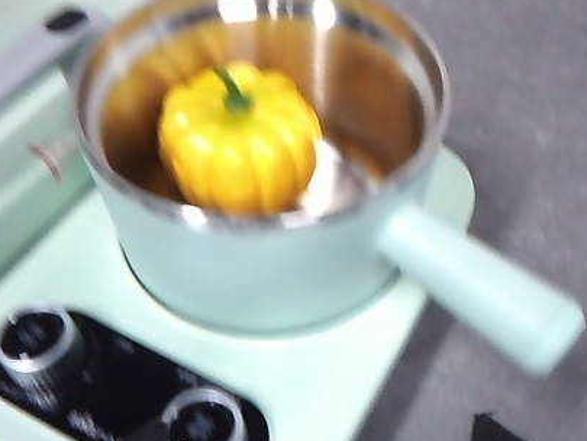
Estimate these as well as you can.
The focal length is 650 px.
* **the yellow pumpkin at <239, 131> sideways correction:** 1.5 in to the left
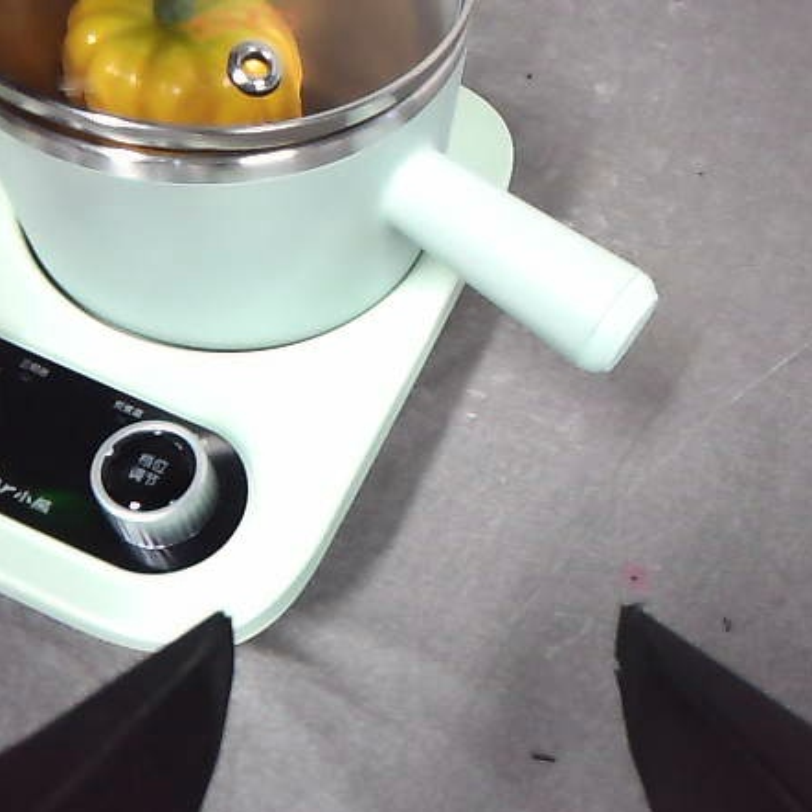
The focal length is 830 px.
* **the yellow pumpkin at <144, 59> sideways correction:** 3.6 in to the left
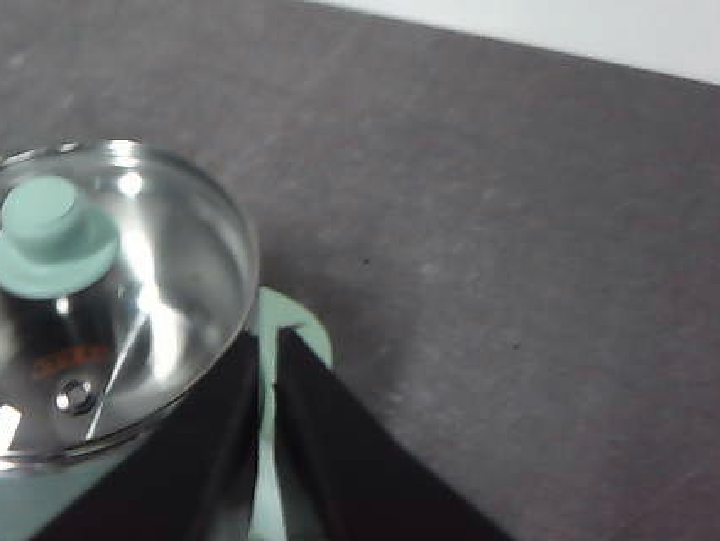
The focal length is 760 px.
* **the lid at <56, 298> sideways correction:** 3.1 in to the left
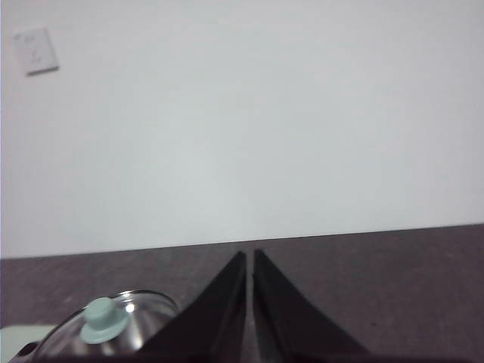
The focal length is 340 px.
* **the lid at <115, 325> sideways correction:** 5.4 in to the left
